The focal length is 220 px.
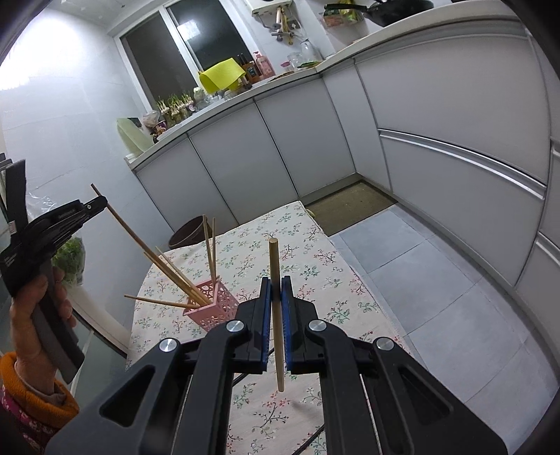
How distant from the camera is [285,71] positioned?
1.27 metres

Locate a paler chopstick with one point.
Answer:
(276, 298)

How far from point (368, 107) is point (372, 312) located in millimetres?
792

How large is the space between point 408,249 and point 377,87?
617mm

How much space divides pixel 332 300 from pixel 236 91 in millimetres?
1432

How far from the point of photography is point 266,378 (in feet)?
0.91

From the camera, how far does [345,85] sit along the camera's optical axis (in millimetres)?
773

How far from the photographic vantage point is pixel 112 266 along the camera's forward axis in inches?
25.57

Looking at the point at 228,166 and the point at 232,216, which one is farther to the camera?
the point at 232,216

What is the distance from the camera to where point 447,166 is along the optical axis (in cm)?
46.2

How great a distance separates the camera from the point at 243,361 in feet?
0.20

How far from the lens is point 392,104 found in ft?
1.84

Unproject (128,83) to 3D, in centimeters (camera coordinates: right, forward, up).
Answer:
(-122.8, 114.6, 122.7)

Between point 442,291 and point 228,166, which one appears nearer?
point 442,291

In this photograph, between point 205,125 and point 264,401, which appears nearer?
point 264,401

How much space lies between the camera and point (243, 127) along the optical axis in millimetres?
1014

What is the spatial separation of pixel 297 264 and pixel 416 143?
1.835ft

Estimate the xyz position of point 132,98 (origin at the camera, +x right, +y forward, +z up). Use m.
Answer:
(-1.166, 1.198, 1.072)
